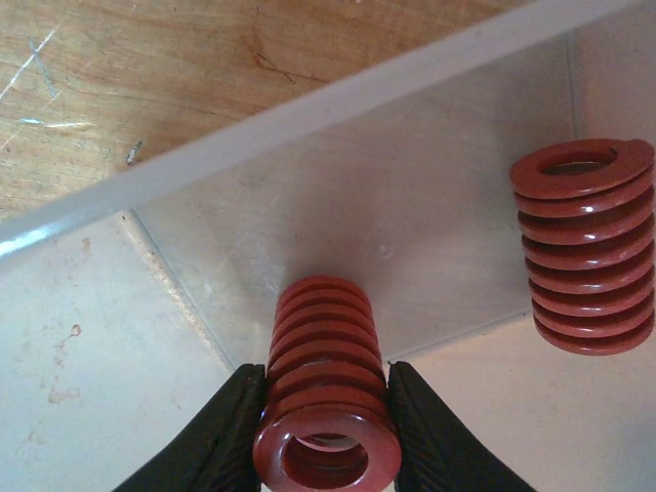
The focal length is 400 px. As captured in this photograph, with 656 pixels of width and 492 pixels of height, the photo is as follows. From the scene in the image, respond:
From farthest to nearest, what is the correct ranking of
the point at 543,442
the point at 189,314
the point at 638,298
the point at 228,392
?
the point at 543,442 > the point at 189,314 > the point at 638,298 > the point at 228,392

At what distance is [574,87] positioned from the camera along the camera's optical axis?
0.10 metres

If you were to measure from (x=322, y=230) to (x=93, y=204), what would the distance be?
64 millimetres

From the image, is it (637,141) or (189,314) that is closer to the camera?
(637,141)

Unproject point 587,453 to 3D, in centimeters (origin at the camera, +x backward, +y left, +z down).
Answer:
(-17.6, -11.8, 9.4)

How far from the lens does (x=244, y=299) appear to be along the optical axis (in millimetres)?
125

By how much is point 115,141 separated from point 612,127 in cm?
13.6

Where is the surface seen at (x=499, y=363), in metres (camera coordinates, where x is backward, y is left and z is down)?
(-0.147, -0.065, 0.044)

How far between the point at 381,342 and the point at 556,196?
0.241 feet

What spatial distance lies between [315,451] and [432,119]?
0.09 meters

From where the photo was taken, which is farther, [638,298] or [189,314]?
[189,314]

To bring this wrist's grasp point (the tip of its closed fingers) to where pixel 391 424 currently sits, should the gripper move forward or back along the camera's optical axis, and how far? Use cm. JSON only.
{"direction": "back", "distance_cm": 2.1}

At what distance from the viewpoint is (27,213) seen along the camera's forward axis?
0.11 m

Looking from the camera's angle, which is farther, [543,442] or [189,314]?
[543,442]

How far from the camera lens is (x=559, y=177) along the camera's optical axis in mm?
92

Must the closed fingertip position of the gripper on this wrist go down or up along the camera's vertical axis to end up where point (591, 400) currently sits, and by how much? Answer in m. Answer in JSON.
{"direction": "down", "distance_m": 0.031}

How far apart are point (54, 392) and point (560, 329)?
6.38 inches

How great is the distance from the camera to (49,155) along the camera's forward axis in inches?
4.02

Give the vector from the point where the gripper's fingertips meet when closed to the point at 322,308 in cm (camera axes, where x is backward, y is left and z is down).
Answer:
(-0.7, 0.1, -1.7)

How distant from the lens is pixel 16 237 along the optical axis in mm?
111

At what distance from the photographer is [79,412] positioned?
141 millimetres

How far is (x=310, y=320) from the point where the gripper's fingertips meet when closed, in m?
0.01

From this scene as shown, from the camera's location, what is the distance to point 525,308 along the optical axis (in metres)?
0.14

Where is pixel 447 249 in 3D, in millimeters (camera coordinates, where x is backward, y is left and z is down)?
(-123, -38, 2)

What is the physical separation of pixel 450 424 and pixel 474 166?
0.07m

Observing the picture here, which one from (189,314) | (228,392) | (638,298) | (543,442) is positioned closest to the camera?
(228,392)

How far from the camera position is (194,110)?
10.0 centimetres
